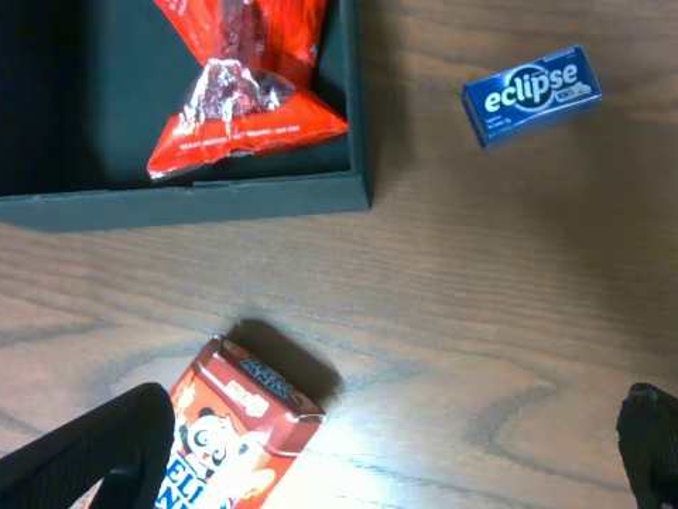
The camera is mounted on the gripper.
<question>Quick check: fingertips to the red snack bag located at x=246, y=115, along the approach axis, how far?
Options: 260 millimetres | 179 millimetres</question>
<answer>179 millimetres</answer>
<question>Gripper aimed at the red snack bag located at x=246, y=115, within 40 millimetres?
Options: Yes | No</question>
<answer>No</answer>
